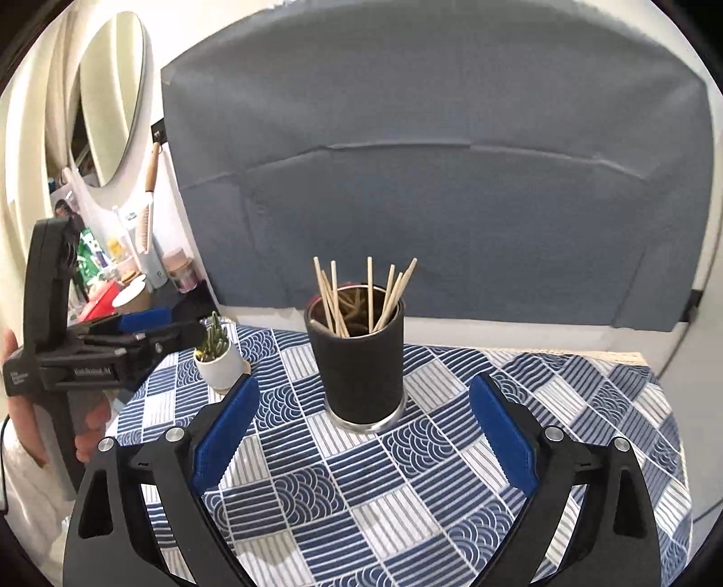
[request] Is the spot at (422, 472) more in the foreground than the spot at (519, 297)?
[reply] Yes.
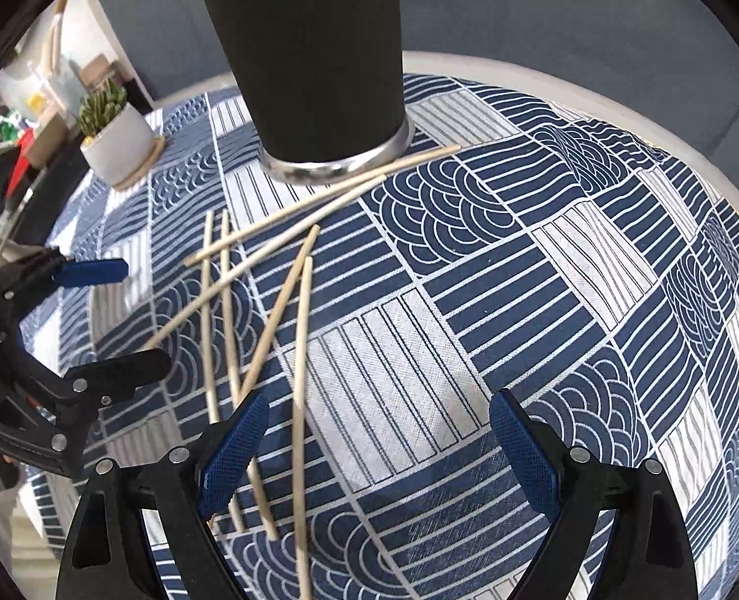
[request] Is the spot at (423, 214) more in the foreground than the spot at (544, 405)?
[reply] No.
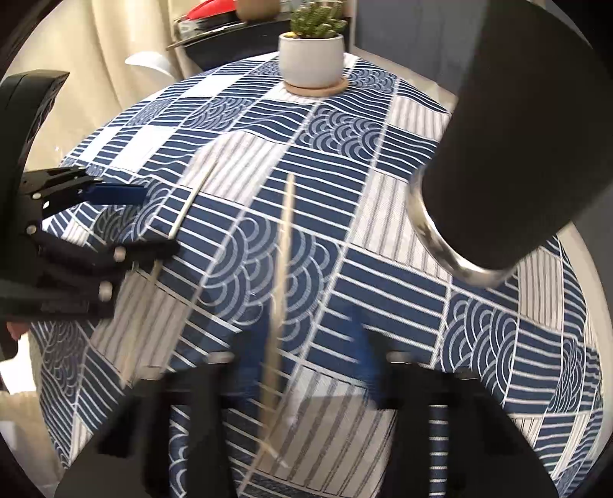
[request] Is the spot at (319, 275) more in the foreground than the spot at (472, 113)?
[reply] No.
